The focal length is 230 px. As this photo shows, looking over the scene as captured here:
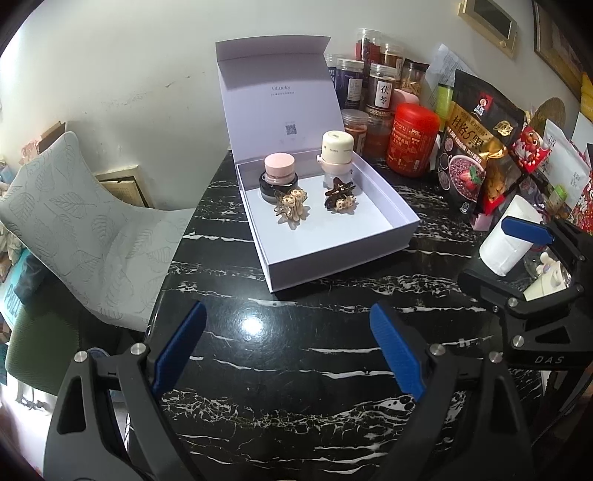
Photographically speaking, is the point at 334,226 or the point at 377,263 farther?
the point at 334,226

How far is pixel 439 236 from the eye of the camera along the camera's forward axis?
0.34m

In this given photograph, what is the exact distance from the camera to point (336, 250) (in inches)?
10.19

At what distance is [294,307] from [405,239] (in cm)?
18.5

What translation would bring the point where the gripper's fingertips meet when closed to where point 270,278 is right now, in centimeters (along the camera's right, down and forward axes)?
(-2.1, 1.2, 12.8)

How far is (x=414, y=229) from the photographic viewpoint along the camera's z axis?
292 millimetres

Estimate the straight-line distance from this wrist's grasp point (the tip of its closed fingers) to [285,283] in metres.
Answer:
0.15

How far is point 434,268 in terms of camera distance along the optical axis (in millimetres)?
295

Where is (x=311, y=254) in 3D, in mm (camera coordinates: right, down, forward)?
(24, 19, 249)

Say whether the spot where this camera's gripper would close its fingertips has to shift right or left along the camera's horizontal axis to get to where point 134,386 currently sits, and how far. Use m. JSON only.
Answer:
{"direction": "left", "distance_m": 0.049}

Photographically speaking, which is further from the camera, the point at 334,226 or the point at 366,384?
the point at 334,226

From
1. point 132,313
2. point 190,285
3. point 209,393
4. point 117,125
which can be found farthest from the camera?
point 117,125

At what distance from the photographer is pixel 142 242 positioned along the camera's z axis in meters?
0.69

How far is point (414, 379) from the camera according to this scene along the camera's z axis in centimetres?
6.2

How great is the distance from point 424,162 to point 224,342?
498 millimetres

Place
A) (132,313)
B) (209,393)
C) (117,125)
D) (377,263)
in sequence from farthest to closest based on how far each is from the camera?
(117,125), (132,313), (377,263), (209,393)

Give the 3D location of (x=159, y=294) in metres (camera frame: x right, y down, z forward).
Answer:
(-0.183, 0.081, 0.276)

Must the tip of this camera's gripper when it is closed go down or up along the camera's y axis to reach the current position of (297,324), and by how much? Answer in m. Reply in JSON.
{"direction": "down", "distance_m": 0.067}

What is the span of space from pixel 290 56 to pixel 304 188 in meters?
0.28

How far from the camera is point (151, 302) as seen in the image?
0.55 metres

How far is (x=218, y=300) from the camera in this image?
0.892ft

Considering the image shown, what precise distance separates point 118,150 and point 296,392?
0.94 meters

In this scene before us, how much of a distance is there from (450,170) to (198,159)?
28.05 inches

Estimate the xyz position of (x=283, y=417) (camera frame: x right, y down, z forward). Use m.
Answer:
(-0.006, 0.185, 0.180)

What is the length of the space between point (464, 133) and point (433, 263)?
10.67 inches

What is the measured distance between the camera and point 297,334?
24.4cm

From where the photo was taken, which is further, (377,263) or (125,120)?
(125,120)
